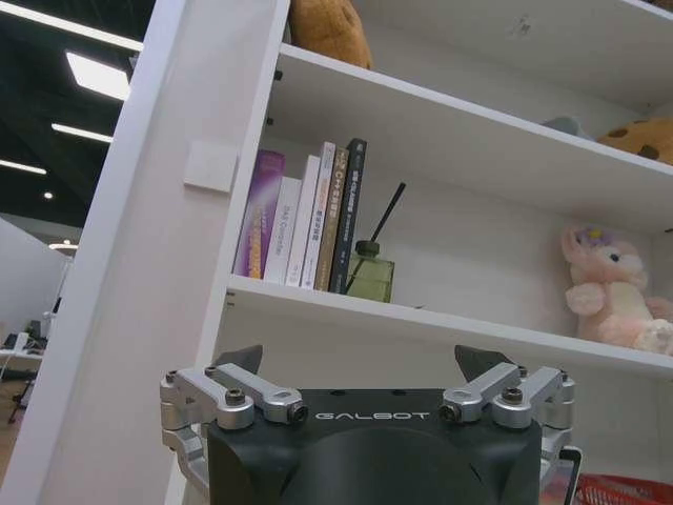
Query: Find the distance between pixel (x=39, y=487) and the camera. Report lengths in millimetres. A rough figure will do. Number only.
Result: 614
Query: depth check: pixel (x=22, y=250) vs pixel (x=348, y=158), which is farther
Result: pixel (x=22, y=250)
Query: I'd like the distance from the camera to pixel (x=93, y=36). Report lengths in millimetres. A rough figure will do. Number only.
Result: 3921
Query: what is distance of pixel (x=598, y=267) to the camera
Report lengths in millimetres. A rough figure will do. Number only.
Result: 826
